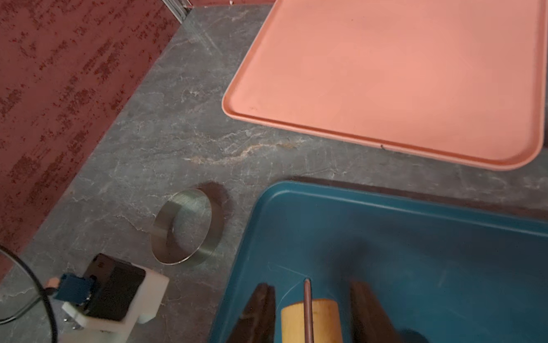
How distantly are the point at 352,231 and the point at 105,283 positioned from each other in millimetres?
197

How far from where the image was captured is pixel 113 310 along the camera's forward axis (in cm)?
20.2

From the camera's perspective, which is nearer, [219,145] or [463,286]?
[463,286]

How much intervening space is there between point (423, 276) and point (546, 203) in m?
0.119

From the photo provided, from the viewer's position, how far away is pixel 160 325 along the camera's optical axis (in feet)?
1.083

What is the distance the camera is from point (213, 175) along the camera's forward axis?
384mm

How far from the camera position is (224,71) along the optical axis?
0.464 m

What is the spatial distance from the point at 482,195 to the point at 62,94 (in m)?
0.654

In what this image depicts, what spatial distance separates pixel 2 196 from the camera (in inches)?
20.20

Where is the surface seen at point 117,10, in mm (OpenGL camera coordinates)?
(-306, 297, -564)

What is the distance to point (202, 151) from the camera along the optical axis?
41.1cm

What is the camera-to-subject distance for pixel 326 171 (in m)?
0.314

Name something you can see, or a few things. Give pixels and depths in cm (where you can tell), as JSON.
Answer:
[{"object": "metal ring cutter", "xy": [183, 228]}, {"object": "roller", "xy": [310, 326]}, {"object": "pink tray", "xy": [394, 61], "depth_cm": 32.5}]

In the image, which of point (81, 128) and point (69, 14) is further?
point (81, 128)

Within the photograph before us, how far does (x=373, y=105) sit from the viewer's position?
316 millimetres

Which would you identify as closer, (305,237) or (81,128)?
(305,237)

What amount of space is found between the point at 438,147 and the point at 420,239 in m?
0.090

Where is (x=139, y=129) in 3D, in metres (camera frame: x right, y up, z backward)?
(-0.221, 0.068, -0.495)
